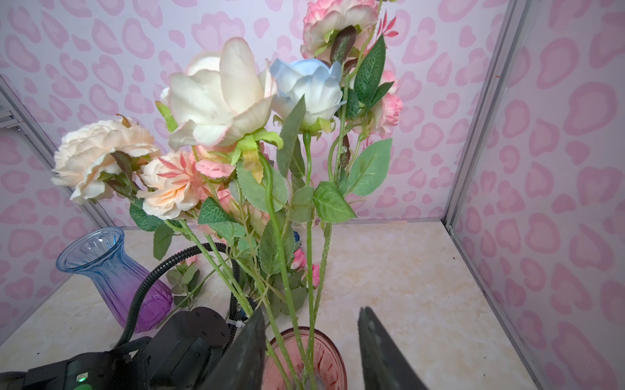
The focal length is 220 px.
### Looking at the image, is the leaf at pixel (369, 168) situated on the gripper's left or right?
Easy: right.

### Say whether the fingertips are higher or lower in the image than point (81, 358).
The fingertips are higher in the image.

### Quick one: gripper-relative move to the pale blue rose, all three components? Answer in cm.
To get to the pale blue rose: 0.0 cm to the left, 8.8 cm up and 12.6 cm forward.

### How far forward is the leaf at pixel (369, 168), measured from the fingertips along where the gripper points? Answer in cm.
The leaf at pixel (369, 168): 12.0 cm.

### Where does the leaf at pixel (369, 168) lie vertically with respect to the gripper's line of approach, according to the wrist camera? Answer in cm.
Shift 2.1 cm up to line up.

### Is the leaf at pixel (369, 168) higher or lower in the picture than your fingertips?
In the picture, the leaf at pixel (369, 168) appears higher than the fingertips.

